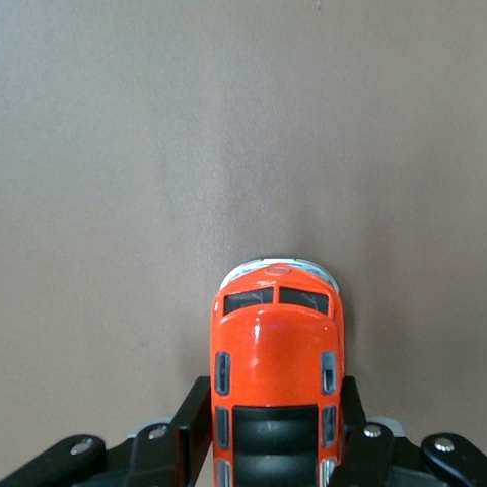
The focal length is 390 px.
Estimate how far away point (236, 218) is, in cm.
17.5
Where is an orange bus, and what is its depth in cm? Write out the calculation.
Location: (277, 319)
Edge pixels: (211, 372), (343, 372)
Apparent span = 343 − 211 = 132 px
Physical span ≈ 4.6 cm
Distance from the camera = focal length × physical span / apparent span = 390 × 4.6 / 132 = 13.6 cm
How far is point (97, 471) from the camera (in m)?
0.105
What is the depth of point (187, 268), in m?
0.176
